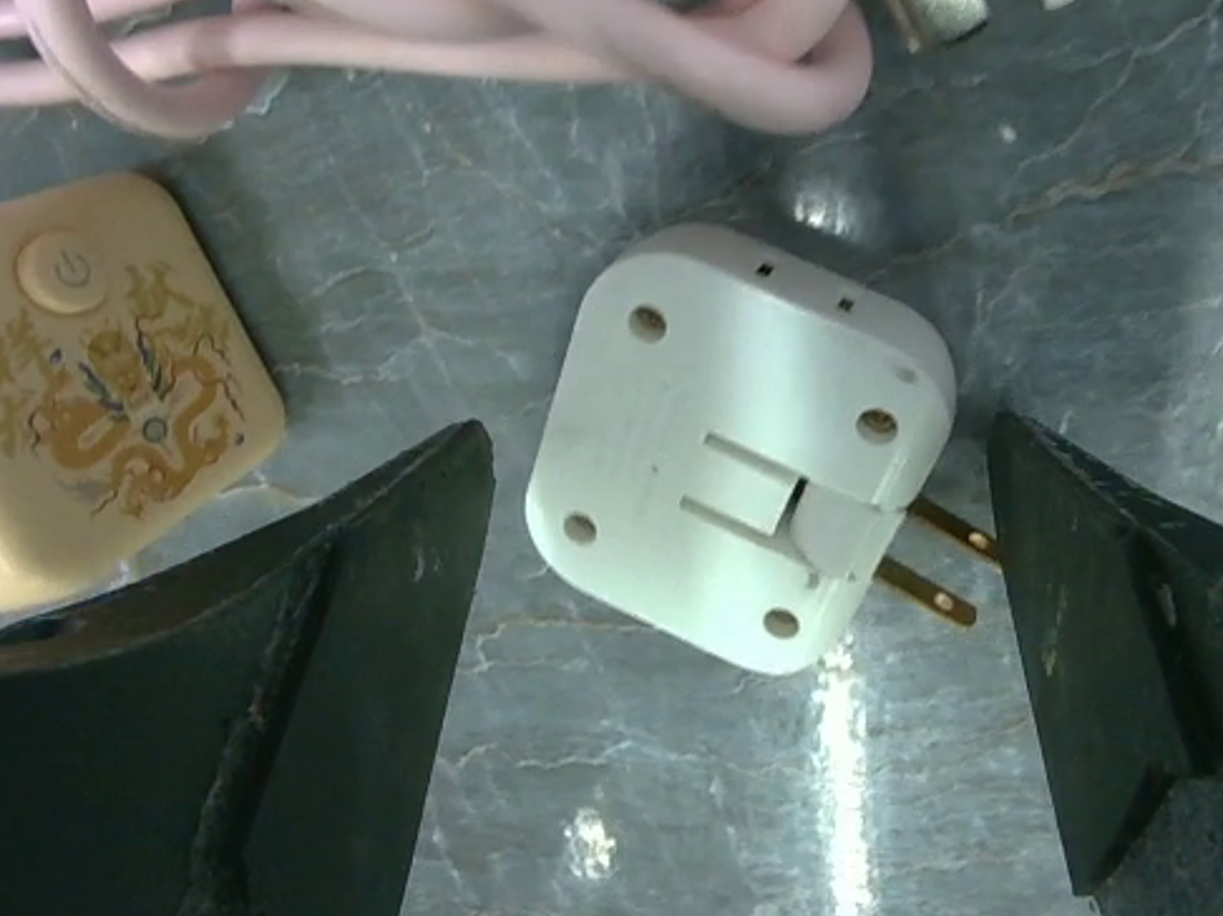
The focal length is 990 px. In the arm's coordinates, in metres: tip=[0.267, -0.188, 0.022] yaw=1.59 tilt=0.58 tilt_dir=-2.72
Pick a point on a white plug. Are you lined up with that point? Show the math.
White plug: at (741, 449)
Going straight down, the gripper lands at: (738, 448)
Offset right in the picture: about 0.001 m
Offset up in the picture: about 0.001 m
Picture right, in the arm's axes = (cos(yaw), sin(yaw)) = (cos(1.59), sin(1.59)) = (-0.019, 1.000)
Picture up, in the arm's axes = (-sin(yaw), cos(yaw)) = (-1.000, -0.019)
Move = offset right * picture right + offset up * picture up = 0.001 * (-0.019, 1.000) + 0.001 * (-1.000, -0.019) = (-0.001, 0.001) m
Goal = tip + move = (0.267, -0.188) + (-0.001, 0.001) = (0.266, -0.187) m
Length of the move = sqrt((-0.001)^2 + 0.001^2) = 0.001 m
Lined up (within 0.02 m)? 0.001 < 0.02, so yes
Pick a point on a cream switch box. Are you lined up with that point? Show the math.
Cream switch box: at (94, 383)
Going straight down, the gripper lands at: (738, 448)
Offset right in the picture: about -0.098 m
Offset up in the picture: about 0.009 m
Picture right, in the arm's axes = (cos(yaw), sin(yaw)) = (cos(1.59), sin(1.59)) = (-0.019, 1.000)
Picture up, in the arm's axes = (-sin(yaw), cos(yaw)) = (-1.000, -0.019)
Move = offset right * picture right + offset up * picture up = -0.098 * (-0.019, 1.000) + 0.009 * (-1.000, -0.019) = (-0.007, -0.098) m
Goal = tip + move = (0.267, -0.188) + (-0.007, -0.098) = (0.260, -0.286) m
Length of the move = sqrt((-0.007)^2 + (-0.098)^2) = 0.098 m
Lined up (within 0.02 m)? 0.098 >= 0.02, so no
